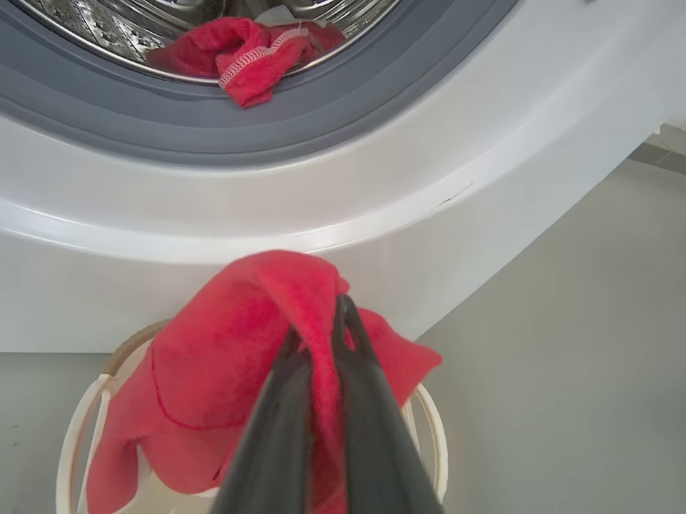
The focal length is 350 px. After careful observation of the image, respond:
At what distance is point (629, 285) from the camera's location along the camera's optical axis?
90.2 centimetres

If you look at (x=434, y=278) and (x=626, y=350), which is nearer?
(x=434, y=278)

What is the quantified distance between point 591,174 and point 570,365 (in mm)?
541

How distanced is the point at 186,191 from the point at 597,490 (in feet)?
2.327

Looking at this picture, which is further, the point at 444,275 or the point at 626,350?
the point at 626,350

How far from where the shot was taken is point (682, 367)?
30.54 inches

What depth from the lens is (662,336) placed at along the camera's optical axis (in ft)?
2.691

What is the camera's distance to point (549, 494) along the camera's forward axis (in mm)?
494

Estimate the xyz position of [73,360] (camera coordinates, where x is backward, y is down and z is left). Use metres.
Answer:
(-0.393, 0.126, 0.327)

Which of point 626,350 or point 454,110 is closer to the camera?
point 454,110

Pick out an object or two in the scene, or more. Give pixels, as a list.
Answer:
- red garment [211,370]

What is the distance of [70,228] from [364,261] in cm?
22.8

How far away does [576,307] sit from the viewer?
77.5cm

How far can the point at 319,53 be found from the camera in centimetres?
24.9

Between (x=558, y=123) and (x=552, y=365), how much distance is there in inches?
22.42

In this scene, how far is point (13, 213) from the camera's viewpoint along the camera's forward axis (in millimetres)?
219

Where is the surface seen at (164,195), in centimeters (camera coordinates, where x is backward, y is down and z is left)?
(-24.2, -4.3, 12.7)

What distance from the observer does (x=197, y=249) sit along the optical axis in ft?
0.901
